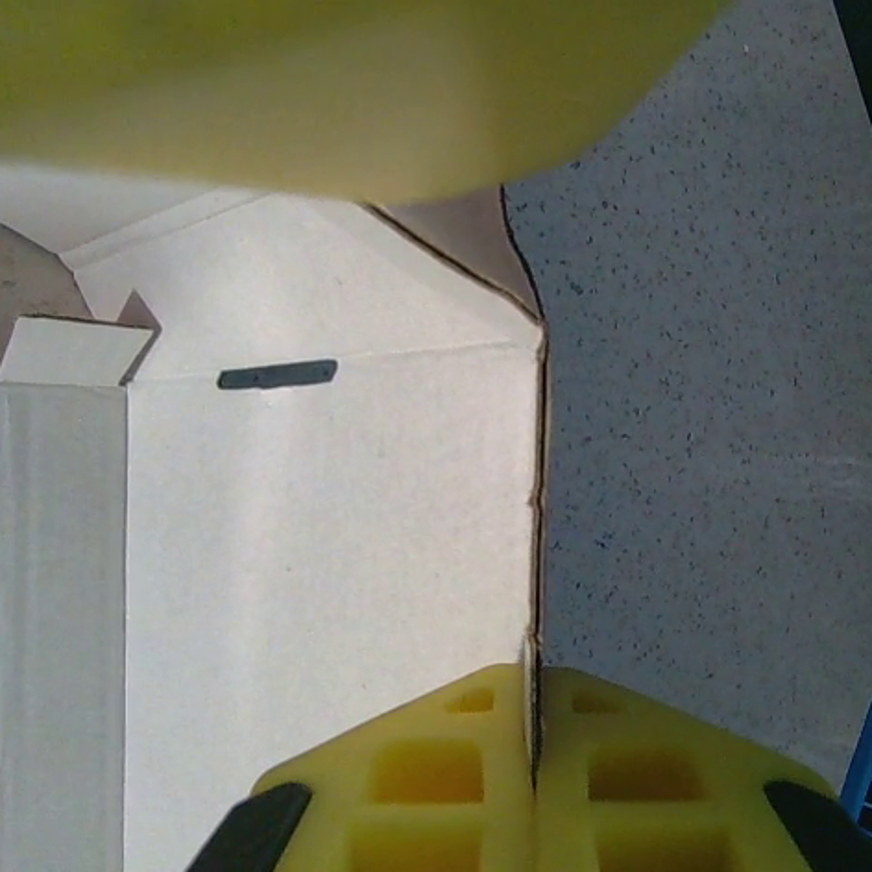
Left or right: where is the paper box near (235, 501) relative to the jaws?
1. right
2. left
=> 2.
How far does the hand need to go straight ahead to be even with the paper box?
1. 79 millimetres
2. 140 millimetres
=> 1.
